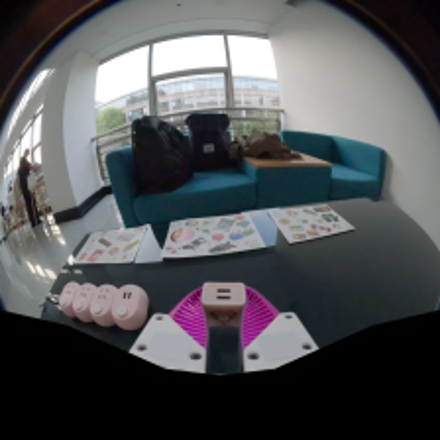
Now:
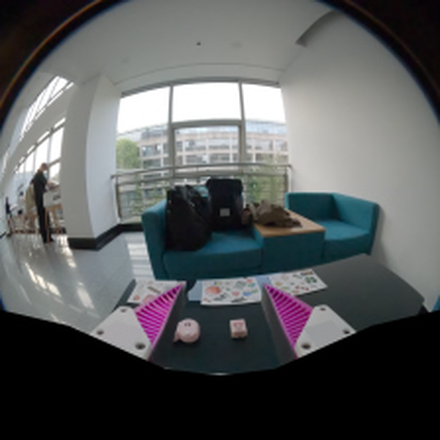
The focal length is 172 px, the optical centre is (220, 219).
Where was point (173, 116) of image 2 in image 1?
[153, 71]
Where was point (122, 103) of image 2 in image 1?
[100, 69]
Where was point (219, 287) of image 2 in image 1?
[191, 229]
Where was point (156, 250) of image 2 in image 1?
[124, 197]
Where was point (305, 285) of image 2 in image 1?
[324, 224]
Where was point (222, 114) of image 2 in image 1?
[206, 63]
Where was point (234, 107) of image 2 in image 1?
[219, 55]
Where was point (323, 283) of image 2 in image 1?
[347, 223]
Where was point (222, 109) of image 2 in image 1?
[206, 58]
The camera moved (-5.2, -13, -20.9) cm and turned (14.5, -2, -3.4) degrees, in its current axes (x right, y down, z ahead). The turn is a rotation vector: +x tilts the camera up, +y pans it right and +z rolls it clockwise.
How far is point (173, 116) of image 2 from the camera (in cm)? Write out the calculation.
In image 1: (153, 71)
Lens distortion: too large to triangulate
Depth by eye ≈ 263.6 cm
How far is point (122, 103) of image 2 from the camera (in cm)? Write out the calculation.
In image 1: (100, 69)
Lens distortion: too large to triangulate
Depth by eye ≈ 244.1 cm
